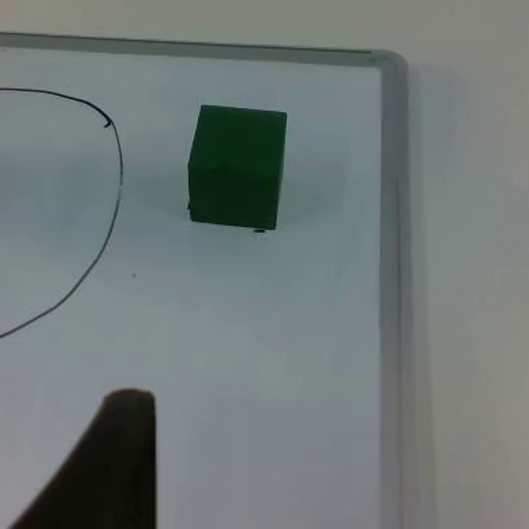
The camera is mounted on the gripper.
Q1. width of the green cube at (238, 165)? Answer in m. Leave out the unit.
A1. 0.051

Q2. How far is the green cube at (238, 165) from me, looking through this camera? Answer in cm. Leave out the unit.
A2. 44.5

